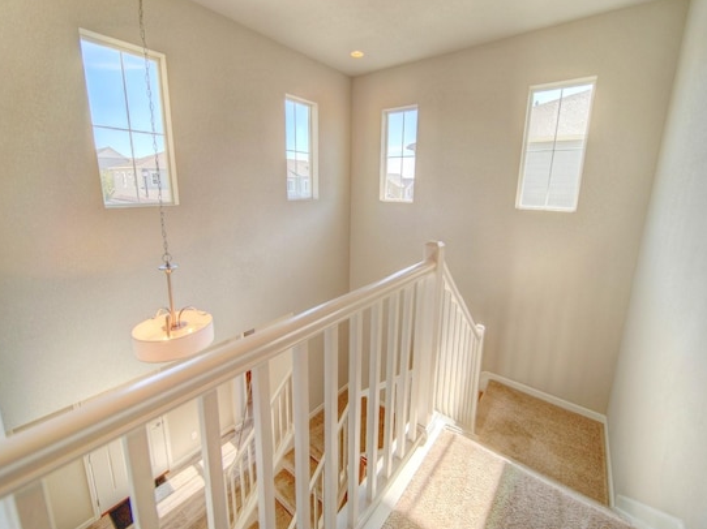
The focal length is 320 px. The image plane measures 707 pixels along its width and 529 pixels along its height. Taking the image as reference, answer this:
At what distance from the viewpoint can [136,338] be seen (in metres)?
1.79

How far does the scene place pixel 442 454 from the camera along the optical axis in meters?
1.72

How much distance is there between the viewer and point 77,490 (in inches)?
133

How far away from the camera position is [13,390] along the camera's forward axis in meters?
2.33

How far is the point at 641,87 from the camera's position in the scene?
2604mm

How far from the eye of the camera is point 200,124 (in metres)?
2.99

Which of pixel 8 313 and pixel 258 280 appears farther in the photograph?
pixel 258 280

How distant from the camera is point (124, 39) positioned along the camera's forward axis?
2.46 metres

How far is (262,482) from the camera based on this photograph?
817 millimetres

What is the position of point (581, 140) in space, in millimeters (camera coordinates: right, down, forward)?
(2210, -1214, 3023)

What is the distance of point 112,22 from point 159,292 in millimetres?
2157

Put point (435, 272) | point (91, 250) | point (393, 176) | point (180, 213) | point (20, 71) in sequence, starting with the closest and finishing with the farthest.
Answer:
point (435, 272), point (20, 71), point (91, 250), point (180, 213), point (393, 176)

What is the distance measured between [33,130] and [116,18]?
1059mm

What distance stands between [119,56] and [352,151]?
9.31ft

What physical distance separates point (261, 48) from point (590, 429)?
5.13 meters

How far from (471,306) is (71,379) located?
3930 mm

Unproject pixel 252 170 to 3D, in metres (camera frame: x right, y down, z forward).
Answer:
(-1.10, -1.05, 3.50)

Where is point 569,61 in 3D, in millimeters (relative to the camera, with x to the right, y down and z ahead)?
(2021, -1901, 2897)

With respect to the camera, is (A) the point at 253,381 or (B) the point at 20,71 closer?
(A) the point at 253,381

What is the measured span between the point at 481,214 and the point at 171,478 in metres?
4.76

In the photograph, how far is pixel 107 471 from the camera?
3.57 m

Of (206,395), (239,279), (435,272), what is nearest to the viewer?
(206,395)

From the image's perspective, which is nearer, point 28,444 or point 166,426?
point 28,444
